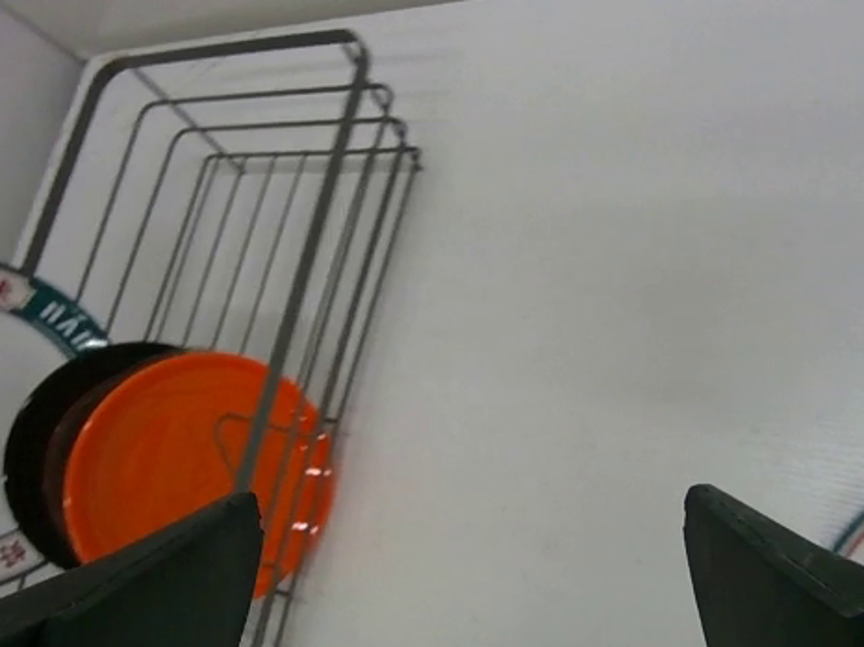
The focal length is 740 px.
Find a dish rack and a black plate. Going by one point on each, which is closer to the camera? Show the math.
Dish rack: pixel (219, 210), depth: about 59.1 cm
Black plate: pixel (41, 436), depth: about 40.5 cm
Compare the depths: 40.5 < 59.1
Answer: black plate
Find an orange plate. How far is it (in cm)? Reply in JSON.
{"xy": [162, 445], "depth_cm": 39.6}
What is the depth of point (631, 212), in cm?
43.2
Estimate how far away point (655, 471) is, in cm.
38.7
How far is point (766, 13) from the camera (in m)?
0.43
